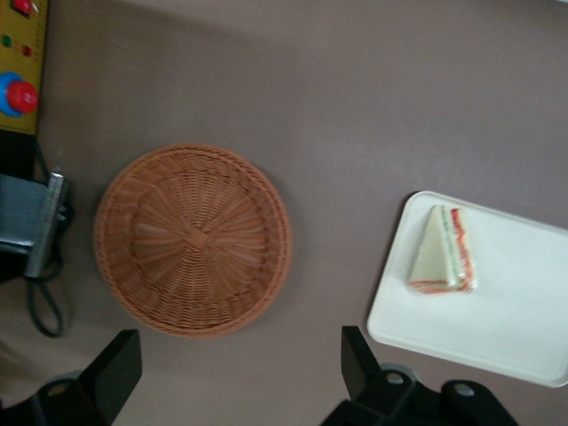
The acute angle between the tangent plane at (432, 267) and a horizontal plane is 89 deg.
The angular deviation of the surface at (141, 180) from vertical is 29 deg.
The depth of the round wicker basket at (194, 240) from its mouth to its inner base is 4.7 centimetres.
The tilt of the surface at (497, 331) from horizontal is 0 deg.
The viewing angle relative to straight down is 5 deg.
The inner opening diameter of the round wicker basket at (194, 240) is 27.6 centimetres.
